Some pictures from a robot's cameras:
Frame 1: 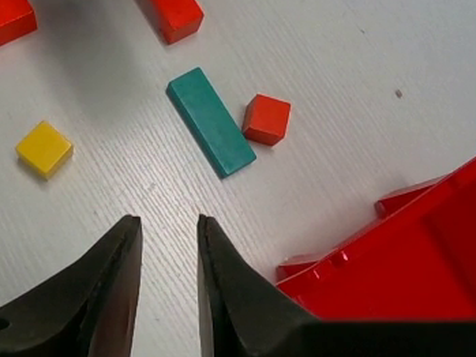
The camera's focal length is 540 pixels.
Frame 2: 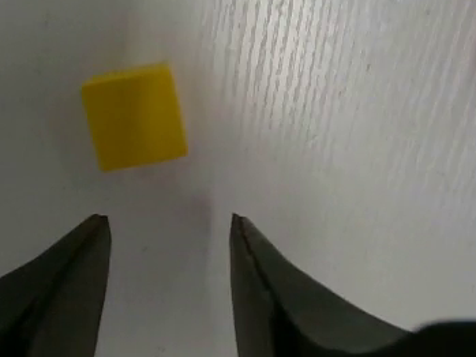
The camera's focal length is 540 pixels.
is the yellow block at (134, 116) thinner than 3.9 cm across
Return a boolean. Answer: True
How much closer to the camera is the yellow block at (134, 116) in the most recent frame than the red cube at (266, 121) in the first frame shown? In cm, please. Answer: 21.1 cm
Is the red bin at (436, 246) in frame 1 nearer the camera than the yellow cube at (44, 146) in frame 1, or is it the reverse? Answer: The yellow cube
